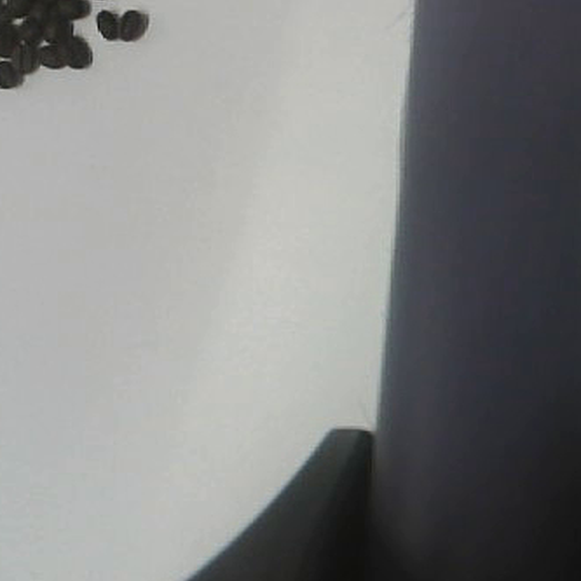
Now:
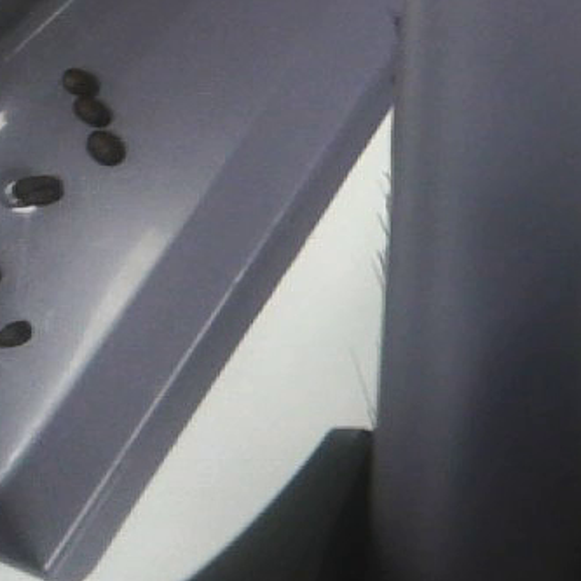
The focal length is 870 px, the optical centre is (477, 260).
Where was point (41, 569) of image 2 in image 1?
out of view
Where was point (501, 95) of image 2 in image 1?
moved
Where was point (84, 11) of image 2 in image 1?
out of view
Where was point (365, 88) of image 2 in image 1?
out of view
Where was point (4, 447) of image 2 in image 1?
out of view
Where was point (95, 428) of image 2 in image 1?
out of view
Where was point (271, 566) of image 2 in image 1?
on the gripper
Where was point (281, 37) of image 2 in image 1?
out of view
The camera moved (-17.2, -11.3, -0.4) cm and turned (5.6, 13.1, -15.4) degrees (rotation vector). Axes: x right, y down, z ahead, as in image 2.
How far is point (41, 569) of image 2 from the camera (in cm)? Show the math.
Match in image 1: out of view, so can't triangulate
Estimated depth ≈ 23.9 cm
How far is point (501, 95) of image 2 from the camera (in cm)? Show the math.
Match in image 1: it moved, so can't triangulate
Estimated depth ≈ 10.2 cm
